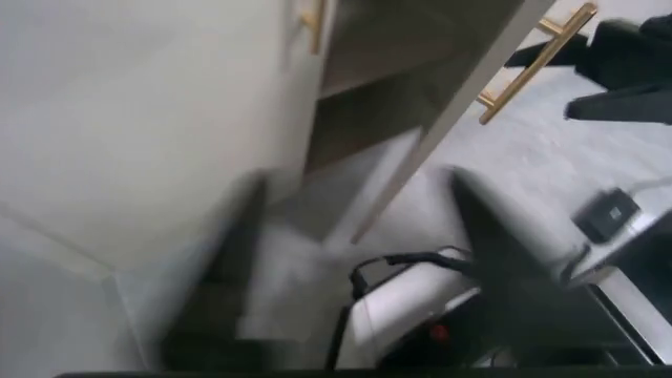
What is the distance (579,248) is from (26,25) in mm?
1229

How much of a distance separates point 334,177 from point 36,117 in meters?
0.671

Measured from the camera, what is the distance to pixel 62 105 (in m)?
0.318

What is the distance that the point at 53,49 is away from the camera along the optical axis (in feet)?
0.896

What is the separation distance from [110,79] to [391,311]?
539 millimetres

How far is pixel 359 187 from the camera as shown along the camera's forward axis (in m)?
0.937

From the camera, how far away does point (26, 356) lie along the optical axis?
1.150 ft

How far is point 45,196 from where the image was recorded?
0.402 meters

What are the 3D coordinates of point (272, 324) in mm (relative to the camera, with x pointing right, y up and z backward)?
(-141, -293, -755)

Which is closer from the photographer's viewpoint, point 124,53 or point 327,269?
point 124,53

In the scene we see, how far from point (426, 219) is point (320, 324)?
1.288 feet

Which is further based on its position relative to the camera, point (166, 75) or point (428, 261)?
point (428, 261)

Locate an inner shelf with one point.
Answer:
(368, 74)

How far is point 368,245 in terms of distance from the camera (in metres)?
0.873

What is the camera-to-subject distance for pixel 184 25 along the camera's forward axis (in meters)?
0.315

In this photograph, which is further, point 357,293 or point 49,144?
point 357,293

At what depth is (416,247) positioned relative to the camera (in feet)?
2.909

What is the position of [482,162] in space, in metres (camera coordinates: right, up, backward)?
(0.429, 0.091, -0.994)
